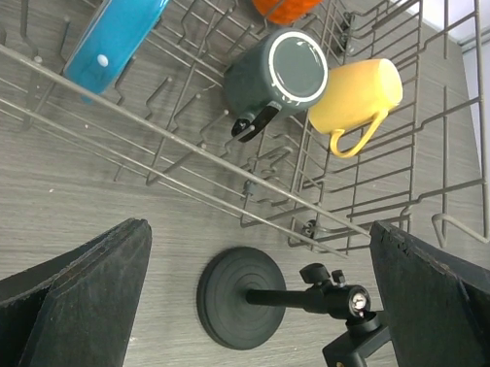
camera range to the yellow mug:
17.2 in
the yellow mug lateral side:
right
